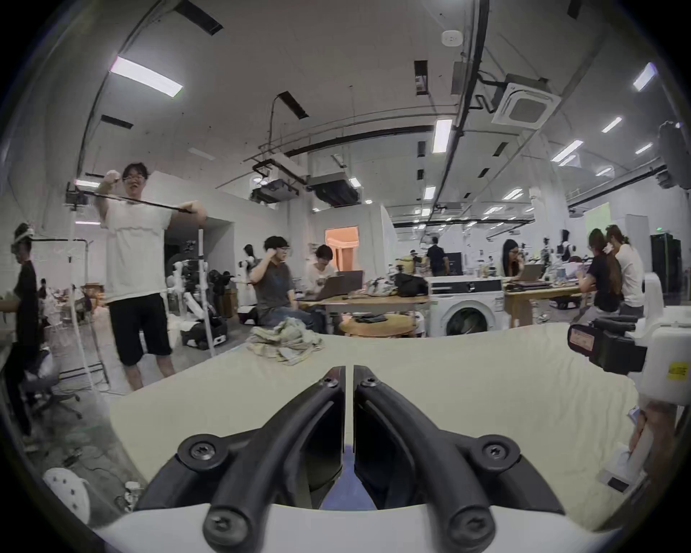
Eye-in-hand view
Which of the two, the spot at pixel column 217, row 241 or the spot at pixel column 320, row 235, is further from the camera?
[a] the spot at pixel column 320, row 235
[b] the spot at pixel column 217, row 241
a
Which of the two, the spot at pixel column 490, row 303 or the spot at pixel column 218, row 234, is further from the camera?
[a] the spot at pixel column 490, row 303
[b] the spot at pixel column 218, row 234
b
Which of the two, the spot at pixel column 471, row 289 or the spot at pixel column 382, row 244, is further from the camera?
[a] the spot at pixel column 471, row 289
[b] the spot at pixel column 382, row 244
b
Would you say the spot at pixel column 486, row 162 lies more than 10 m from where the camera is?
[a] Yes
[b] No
b
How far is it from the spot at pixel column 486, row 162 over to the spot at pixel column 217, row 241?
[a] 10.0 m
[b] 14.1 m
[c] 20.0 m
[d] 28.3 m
a
